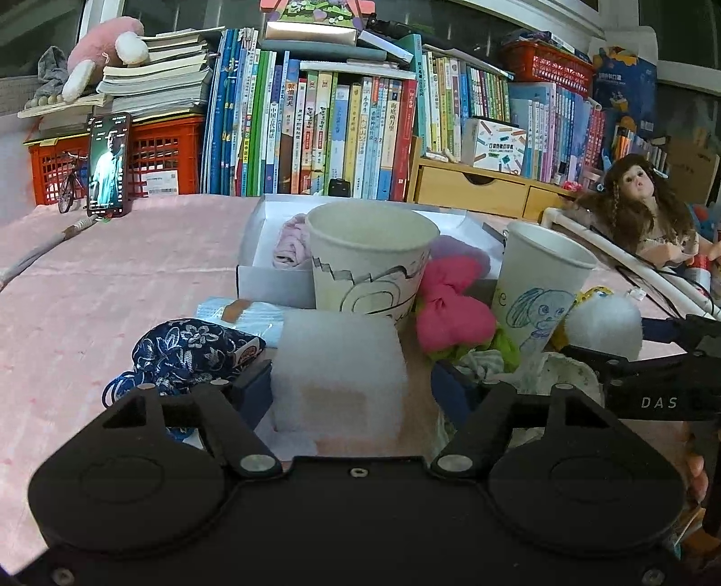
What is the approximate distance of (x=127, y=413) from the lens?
0.07 metres

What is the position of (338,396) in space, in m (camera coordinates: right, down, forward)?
(-0.008, 0.044, 0.128)

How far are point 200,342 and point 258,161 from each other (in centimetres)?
44.1

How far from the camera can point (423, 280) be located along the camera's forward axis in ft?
0.65

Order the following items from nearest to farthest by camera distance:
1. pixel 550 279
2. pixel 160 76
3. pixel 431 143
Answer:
pixel 550 279
pixel 160 76
pixel 431 143

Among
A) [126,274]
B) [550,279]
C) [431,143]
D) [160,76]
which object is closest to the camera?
[550,279]

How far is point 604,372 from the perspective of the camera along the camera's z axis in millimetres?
143

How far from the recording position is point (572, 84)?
0.54 meters

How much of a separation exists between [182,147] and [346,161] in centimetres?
28.5

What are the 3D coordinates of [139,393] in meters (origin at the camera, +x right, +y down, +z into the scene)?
(-0.065, 0.032, 0.080)

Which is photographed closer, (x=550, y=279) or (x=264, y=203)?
(x=550, y=279)

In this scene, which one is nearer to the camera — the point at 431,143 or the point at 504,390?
the point at 504,390

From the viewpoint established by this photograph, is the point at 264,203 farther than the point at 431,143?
No

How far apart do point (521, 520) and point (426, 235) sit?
163 millimetres

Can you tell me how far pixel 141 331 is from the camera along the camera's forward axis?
0.657ft

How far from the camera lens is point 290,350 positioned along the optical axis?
144 mm

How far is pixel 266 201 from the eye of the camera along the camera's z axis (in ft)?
1.36

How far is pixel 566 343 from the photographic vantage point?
0.21 meters

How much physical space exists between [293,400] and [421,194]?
0.50 meters

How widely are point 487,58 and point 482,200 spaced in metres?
0.31

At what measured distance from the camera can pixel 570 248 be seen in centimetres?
23.1

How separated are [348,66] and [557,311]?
1.594 feet

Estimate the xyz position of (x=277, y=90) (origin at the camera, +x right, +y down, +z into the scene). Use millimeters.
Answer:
(-132, -316, 476)
